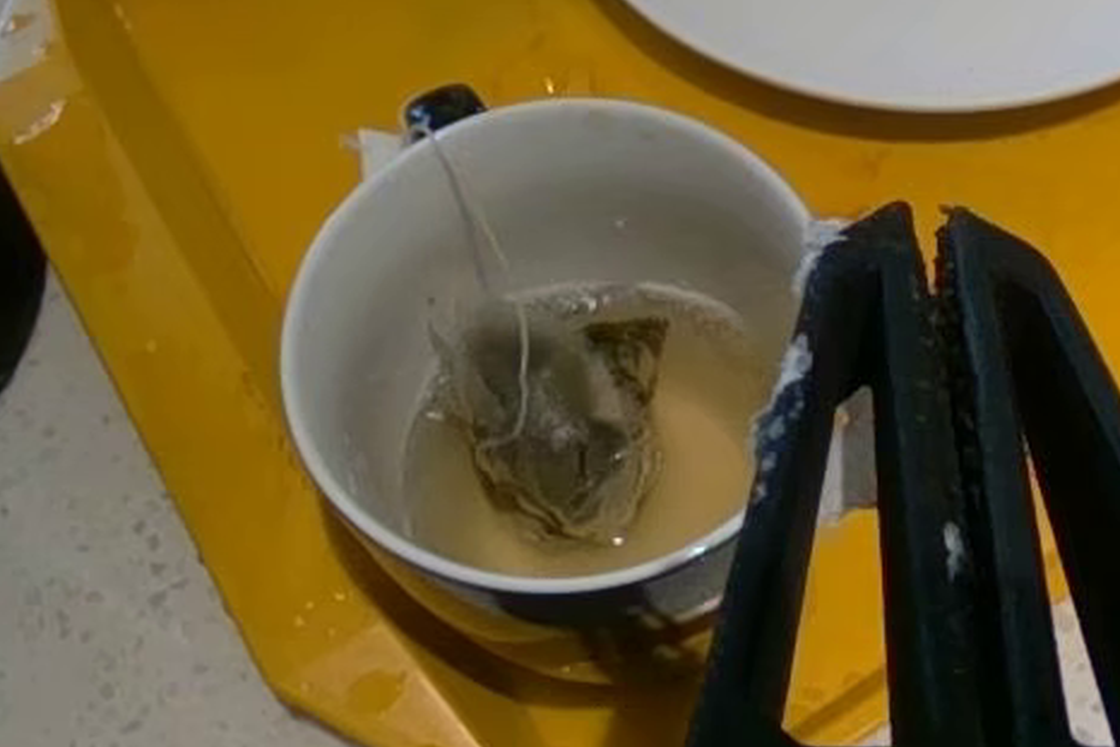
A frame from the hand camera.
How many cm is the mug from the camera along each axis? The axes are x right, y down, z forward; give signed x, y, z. [-3.2, -2.7, 28.6]
